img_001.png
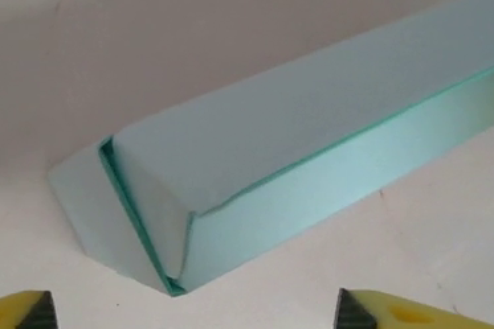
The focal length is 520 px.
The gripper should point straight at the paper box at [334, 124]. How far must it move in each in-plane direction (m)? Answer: right by 0.036 metres / up by 0.012 metres
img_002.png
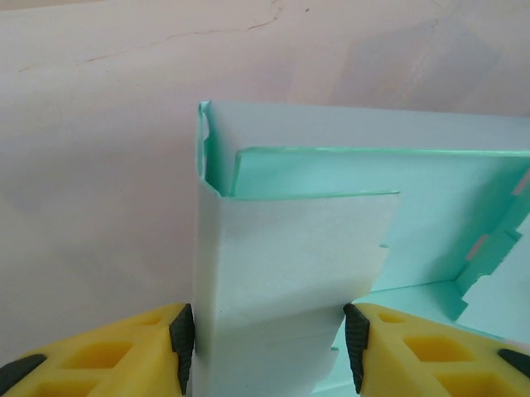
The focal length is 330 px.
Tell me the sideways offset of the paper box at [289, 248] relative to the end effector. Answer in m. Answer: right by 0.004 metres
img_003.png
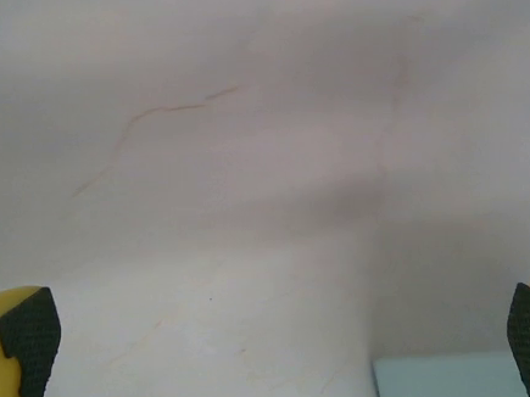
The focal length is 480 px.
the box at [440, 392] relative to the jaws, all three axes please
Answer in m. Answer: right by 0.086 metres / down by 0.166 metres / forward by 0.101 metres
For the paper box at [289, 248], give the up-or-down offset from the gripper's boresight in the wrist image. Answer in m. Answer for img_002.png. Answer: up by 0.028 metres
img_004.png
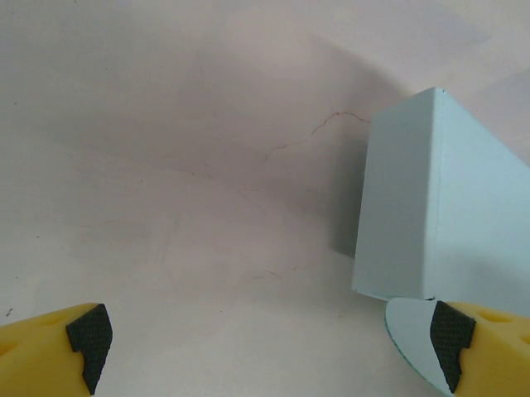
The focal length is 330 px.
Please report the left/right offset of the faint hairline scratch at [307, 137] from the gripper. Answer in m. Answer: right by 0.024 metres
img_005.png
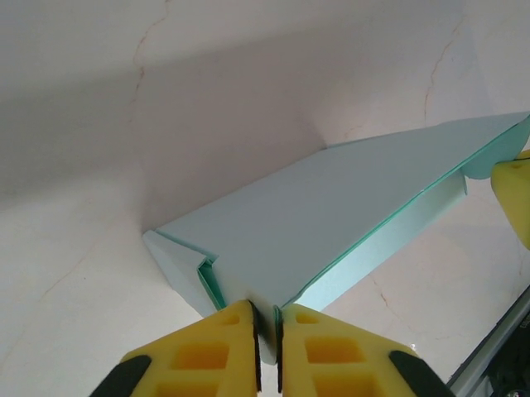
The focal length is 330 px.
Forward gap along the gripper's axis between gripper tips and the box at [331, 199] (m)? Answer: about 0.057 metres
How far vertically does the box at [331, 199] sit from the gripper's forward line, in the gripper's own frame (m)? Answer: up by 0.011 metres
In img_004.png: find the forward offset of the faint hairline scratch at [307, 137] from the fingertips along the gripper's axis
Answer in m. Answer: about 0.129 metres
